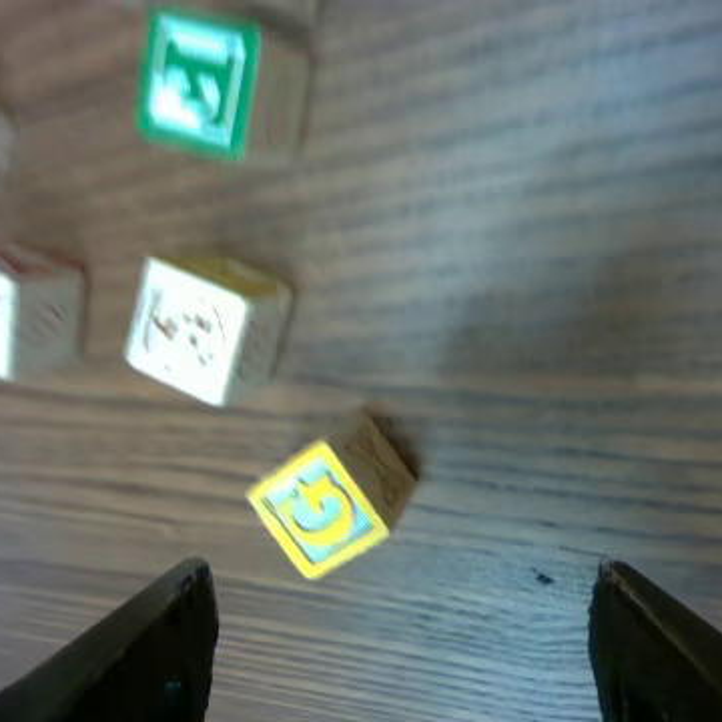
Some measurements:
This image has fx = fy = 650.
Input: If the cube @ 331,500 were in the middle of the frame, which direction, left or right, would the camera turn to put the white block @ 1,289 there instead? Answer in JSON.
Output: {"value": "left"}
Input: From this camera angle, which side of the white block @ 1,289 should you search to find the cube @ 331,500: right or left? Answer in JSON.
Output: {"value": "right"}
